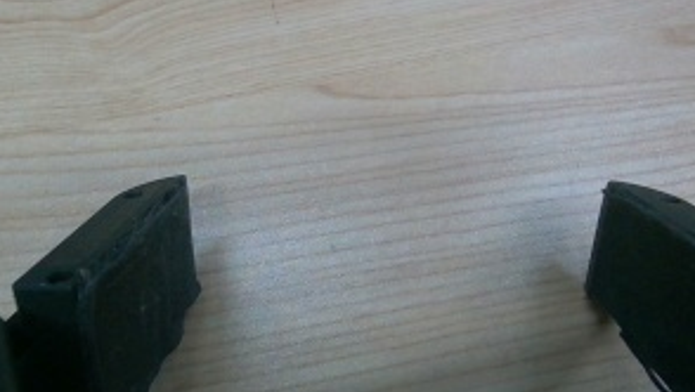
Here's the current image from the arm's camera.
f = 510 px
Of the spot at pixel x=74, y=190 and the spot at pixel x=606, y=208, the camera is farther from the spot at pixel x=74, y=190.
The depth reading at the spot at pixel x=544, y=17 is 13.6 cm.
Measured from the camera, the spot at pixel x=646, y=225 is 7.4 cm away.
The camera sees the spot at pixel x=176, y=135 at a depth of 12.3 cm.
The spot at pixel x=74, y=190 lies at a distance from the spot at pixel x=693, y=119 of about 14.7 cm.
